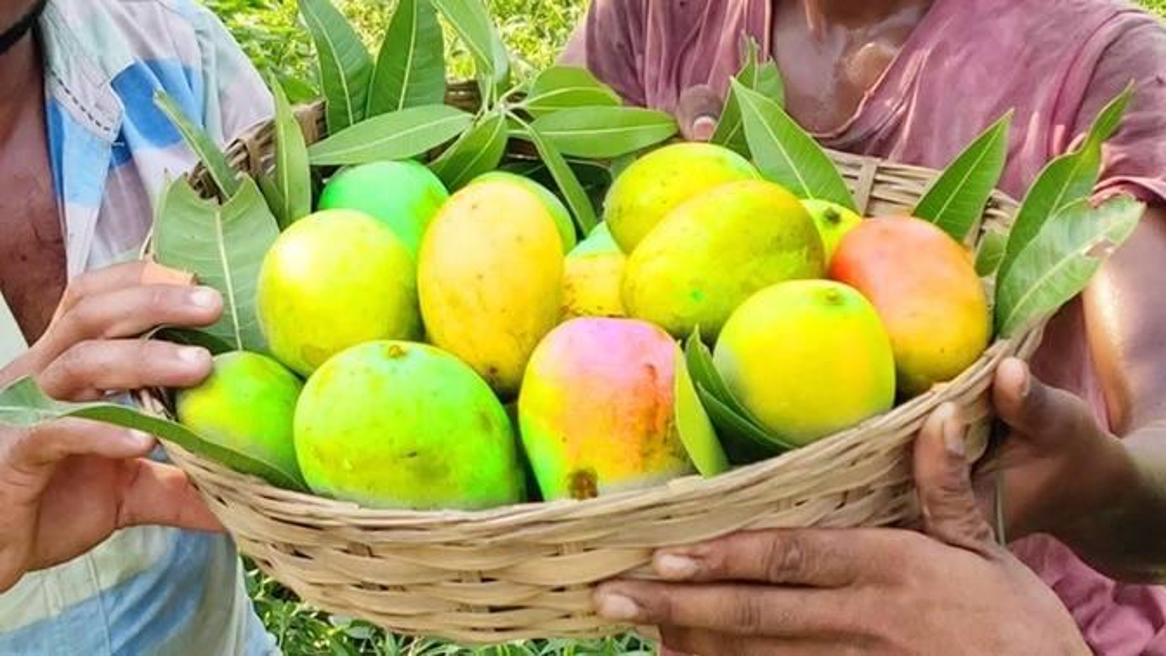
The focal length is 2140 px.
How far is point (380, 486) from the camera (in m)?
0.93
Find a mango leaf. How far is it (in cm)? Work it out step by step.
Position in the image: (1064, 181)
Opposite edges: (998, 275), (1132, 85)
Size in the image = sqrt((1132 - 998)^2 + (275 - 85)^2) = 232 px
Actual size: about 11.2 cm
Distance = focal length * actual size / size in the image = 2140 * 11.2 / 232 = 103.3 cm
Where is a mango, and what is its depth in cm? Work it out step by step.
Position in the image: (405, 432)
Opposite edges: (299, 405), (517, 460)
Size in the image = sqrt((517 - 299)^2 + (460 - 405)^2) = 225 px
Actual size: about 9.9 cm
Distance = focal length * actual size / size in the image = 2140 * 9.9 / 225 = 94.2 cm
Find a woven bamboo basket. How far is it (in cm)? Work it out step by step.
Position in the image: (576, 538)
Opposite edges: (243, 552), (1034, 344)
Size in the image = sqrt((1034 - 243)^2 + (552 - 344)^2) = 818 px
Actual size: about 35.3 cm
Distance = focal length * actual size / size in the image = 2140 * 35.3 / 818 = 92.3 cm
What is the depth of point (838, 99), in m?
1.38
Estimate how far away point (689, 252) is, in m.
0.99
